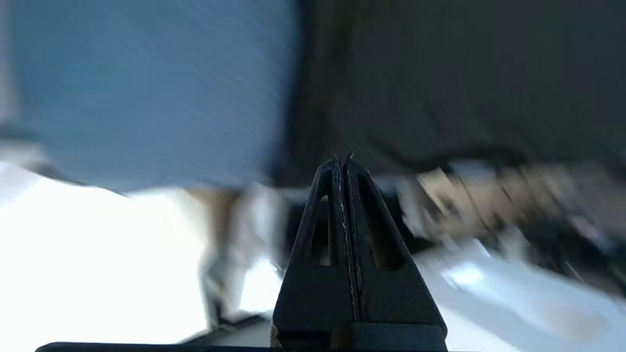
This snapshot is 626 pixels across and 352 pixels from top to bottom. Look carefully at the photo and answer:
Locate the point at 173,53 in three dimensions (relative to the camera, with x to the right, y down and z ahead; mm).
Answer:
(-87, -81, 202)

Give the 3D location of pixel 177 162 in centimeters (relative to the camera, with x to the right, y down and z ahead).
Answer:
(-9.6, -1.3, 22.9)

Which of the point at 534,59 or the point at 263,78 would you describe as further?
the point at 534,59

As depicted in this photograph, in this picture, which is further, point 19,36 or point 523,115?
point 523,115

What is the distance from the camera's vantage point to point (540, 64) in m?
0.32

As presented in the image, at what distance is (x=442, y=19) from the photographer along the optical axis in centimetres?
26.6

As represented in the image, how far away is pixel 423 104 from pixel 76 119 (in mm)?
266

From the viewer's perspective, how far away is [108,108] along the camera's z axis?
20.1 centimetres

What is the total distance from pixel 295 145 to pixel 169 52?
0.11m

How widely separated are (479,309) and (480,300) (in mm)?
13

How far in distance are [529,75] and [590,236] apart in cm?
39.0

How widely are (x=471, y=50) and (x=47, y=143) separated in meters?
0.34

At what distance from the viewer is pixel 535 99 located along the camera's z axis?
1.085 feet

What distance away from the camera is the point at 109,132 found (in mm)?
207

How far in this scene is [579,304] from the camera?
31.5cm

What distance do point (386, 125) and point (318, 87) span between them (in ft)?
0.25

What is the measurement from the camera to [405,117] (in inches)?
11.24

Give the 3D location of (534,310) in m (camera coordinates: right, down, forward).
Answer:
(0.232, 0.135, 0.328)

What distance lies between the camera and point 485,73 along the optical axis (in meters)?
0.30

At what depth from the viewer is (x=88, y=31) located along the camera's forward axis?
185mm

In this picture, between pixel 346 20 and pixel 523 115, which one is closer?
pixel 346 20
